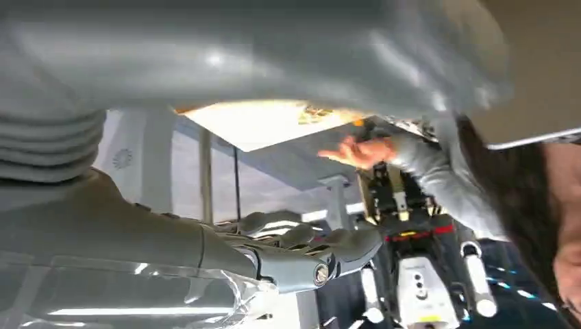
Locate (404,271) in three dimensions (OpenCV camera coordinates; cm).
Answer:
(65.3, 60.1, 169.6)

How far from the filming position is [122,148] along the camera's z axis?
1.26m

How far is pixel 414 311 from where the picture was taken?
5.283ft

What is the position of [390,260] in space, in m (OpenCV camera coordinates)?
(0.617, 0.586, 1.838)

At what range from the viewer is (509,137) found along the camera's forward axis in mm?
204

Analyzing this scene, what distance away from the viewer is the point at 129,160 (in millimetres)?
1237

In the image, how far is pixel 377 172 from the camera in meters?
2.09

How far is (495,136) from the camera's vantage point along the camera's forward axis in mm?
209

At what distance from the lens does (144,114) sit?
128.7 cm

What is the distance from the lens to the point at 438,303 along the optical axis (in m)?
1.57

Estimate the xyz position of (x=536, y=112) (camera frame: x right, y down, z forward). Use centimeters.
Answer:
(16.8, -3.7, 20.1)

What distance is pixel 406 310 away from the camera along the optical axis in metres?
1.63
